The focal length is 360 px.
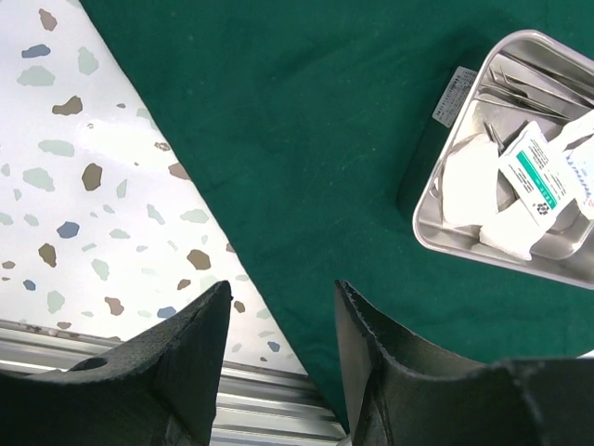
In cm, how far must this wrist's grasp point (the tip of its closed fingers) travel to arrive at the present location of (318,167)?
14.9

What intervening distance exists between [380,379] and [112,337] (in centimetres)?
30.0

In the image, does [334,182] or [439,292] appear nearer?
[334,182]

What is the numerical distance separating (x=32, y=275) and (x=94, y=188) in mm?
87

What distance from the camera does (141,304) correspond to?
0.297m

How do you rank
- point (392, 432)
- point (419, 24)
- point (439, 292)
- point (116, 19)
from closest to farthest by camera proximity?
point (392, 432), point (116, 19), point (419, 24), point (439, 292)

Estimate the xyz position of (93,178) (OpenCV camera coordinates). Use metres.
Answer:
(-0.147, -0.033, 0.251)

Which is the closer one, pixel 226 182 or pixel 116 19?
pixel 116 19

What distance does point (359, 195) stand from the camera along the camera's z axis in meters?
0.295

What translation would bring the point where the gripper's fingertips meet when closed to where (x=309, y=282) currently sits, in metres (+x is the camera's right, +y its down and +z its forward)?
(0.014, 0.026, 0.171)

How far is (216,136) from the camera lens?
253 millimetres

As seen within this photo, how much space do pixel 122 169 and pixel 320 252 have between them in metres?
0.165

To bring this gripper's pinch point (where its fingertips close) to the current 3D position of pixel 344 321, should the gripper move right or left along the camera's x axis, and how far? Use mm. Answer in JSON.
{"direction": "right", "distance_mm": 21}

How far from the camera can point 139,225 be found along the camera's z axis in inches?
10.67

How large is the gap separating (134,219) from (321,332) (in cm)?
19.4

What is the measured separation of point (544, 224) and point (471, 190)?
0.288 ft

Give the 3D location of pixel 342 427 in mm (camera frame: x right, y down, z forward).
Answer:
(45, 228, 406)

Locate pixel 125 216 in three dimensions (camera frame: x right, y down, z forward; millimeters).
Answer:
(-131, -7, 266)

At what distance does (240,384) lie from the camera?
0.353m

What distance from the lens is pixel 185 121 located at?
244mm

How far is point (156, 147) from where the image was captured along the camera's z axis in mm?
251

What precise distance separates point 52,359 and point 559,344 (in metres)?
0.530

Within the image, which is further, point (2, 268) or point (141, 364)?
point (2, 268)

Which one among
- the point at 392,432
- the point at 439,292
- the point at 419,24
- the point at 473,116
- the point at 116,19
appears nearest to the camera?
the point at 392,432

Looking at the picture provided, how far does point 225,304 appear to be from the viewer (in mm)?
134

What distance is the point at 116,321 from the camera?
0.299 metres

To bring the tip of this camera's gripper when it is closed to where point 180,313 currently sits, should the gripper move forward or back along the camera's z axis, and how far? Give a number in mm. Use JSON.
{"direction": "back", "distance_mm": 41}
